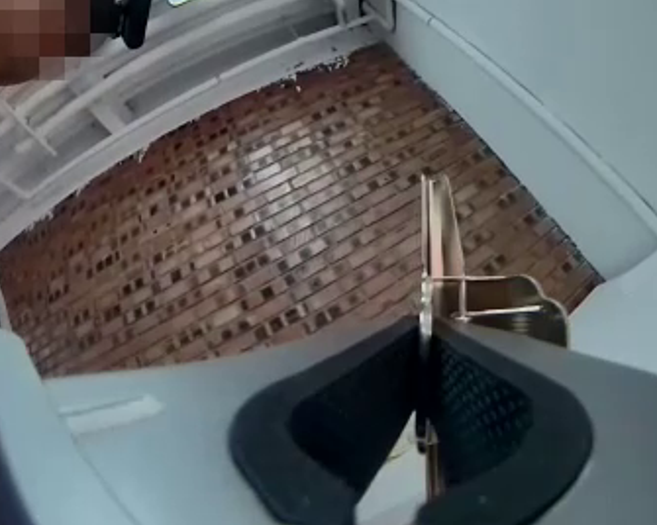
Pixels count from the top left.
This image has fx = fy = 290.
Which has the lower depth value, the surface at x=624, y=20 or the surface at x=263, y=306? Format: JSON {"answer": "surface at x=624, y=20"}
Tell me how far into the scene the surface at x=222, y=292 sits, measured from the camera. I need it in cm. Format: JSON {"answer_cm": 119.4}
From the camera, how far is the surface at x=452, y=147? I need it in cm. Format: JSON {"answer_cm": 112.8}
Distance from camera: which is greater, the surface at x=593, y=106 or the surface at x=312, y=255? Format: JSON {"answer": "surface at x=312, y=255"}
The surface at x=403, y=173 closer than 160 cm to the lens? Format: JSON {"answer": true}
